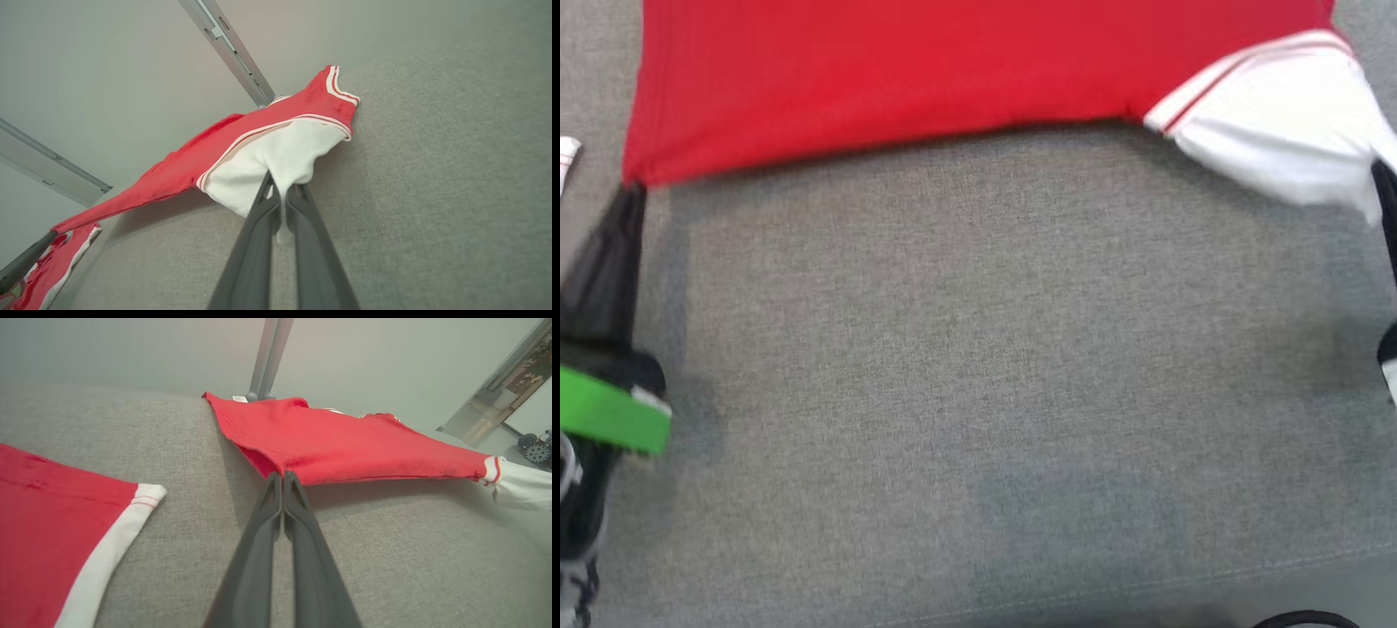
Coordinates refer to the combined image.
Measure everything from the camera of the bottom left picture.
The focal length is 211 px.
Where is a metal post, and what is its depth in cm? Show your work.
Pixel: (269, 357)
Edge pixels: (257, 356), (280, 362)
Size in the image = sqrt((280 - 257)^2 + (362 - 356)^2) = 24 px
Physical size ≈ 6.6 cm
Depth = focal length * physical size / size in the image = 211 * 6.6 / 24 = 58.0 cm
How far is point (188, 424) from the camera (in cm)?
22.8
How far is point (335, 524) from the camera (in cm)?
18.3
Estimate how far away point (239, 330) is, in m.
0.491
